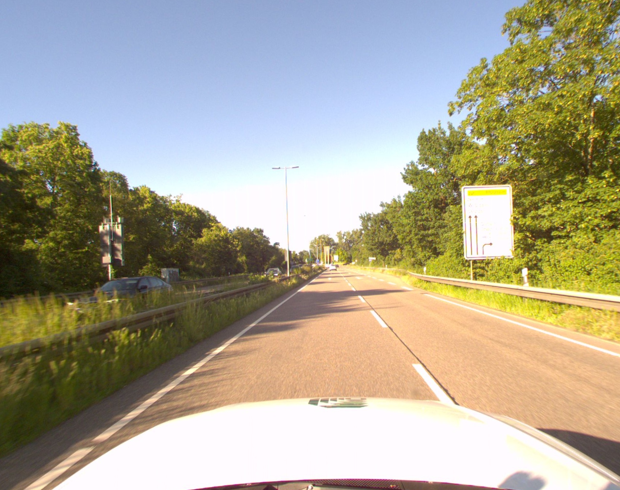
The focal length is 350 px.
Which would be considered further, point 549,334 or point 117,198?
point 117,198

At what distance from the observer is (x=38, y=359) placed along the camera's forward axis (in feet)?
14.0

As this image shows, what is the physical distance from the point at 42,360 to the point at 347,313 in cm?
774

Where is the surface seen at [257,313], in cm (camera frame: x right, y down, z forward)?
(-164, 219, 1144)

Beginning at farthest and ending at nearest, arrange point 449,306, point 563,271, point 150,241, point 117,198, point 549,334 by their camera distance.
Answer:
point 150,241, point 117,198, point 563,271, point 449,306, point 549,334

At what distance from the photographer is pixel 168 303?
8584mm

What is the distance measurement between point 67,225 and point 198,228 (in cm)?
4133

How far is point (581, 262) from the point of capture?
11.8 metres

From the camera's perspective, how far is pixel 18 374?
4.03 m

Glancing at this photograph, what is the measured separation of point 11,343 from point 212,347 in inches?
123

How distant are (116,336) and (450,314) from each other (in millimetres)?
8269

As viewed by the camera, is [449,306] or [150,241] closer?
[449,306]

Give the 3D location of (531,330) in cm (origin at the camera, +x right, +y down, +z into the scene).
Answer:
(478, 182, 723)

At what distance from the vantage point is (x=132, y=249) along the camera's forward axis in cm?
3217

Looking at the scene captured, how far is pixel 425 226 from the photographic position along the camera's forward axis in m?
38.4

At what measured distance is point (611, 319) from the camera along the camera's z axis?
632cm

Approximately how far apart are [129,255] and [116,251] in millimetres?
5209

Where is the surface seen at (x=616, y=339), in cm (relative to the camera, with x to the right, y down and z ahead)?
(555, 169, 598)

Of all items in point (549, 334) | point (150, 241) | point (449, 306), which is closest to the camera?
point (549, 334)

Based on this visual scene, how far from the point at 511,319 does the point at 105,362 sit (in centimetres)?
878

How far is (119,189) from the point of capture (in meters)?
30.8

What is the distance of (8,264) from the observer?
802 inches

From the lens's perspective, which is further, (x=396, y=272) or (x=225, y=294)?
(x=396, y=272)
